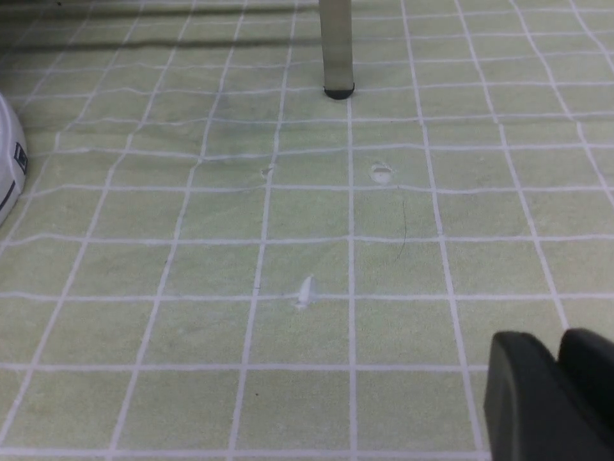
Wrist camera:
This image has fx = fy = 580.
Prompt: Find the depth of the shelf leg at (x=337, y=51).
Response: 38.7 cm

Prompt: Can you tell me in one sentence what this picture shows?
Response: It shows a pale green tiled floor with light grout lines and a few whitish marks, an upright leg standing at the top, part of a white rounded object at the left edge, and dark gripper fingers at the lower right.

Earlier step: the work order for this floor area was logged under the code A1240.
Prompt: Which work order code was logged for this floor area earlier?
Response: Code A1240

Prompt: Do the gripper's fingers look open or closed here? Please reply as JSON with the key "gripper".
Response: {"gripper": "closed"}

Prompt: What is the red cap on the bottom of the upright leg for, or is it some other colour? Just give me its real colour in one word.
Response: Black

